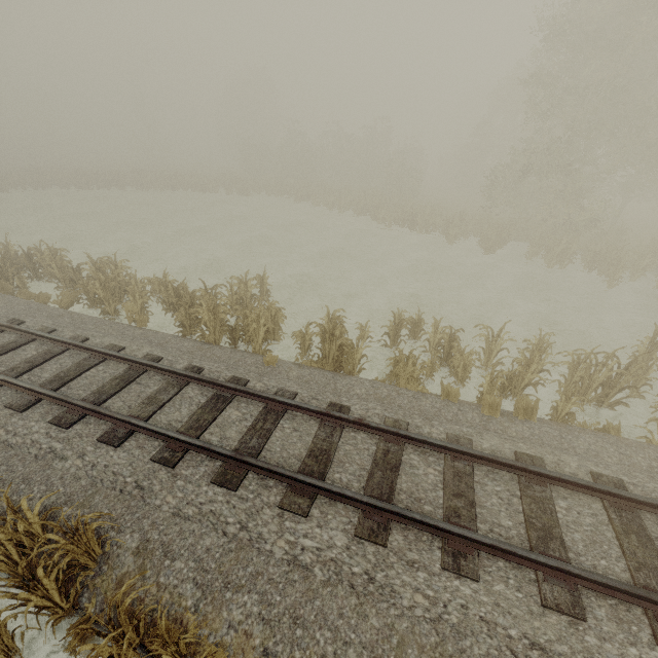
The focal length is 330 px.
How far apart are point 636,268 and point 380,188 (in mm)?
26419

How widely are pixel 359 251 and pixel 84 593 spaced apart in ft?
61.2

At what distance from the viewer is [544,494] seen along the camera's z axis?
541cm

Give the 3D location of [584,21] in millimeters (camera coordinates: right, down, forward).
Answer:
(14706, -17724, 18938)

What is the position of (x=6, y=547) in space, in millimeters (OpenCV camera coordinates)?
(-4386, 2973, 4477)

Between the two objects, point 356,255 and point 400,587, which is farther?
point 356,255

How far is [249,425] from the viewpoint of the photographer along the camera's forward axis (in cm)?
652

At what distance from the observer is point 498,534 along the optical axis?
16.0 feet

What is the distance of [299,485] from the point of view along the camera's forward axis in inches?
211

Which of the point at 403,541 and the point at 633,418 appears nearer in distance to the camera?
the point at 403,541

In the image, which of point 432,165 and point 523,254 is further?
point 432,165

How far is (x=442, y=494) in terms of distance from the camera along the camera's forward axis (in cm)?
541

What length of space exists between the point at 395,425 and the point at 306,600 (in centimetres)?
326

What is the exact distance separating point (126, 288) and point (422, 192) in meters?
34.4

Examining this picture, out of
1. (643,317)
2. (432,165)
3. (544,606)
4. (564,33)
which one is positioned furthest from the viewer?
(432,165)

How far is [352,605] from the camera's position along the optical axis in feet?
13.8

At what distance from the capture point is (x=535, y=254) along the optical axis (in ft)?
62.5

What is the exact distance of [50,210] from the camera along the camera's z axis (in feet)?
90.0

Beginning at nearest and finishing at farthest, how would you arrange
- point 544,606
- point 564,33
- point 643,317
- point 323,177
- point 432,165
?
1. point 544,606
2. point 643,317
3. point 564,33
4. point 323,177
5. point 432,165

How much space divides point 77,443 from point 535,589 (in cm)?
758

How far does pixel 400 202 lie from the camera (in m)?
27.5
